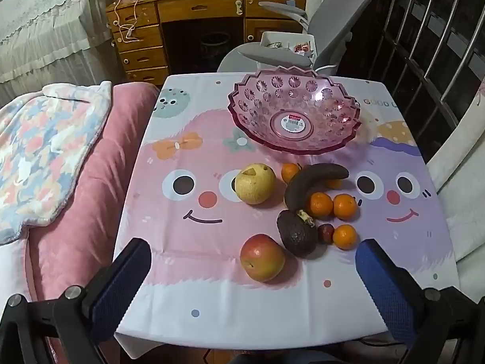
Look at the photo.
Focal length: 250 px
(1) What's nearer the camera in this picture, the small dark red fruit at x=326, y=232 or the grey office chair at x=335, y=18?
Solution: The small dark red fruit
(2) Say the depth of the empty pink plastic bowl at x=294, y=89.
Solution: Approx. 564 millimetres
(3) Planning a pinch grasp: is the yellow pear at x=255, y=182 narrower than the 36 millimetres finger gap? (yes/no)
Solution: No
(4) For this photo, is the dark avocado at x=298, y=232 or the wooden desk at x=192, y=10 closer to the camera?
Solution: The dark avocado
(5) How distant is the yellow pear at x=255, y=182 from the red apple at x=262, y=257?
Solution: Approx. 119 millimetres
(6) Could you estimate how far the small table at x=212, y=316 is from the camera?
Solution: Approx. 321 millimetres
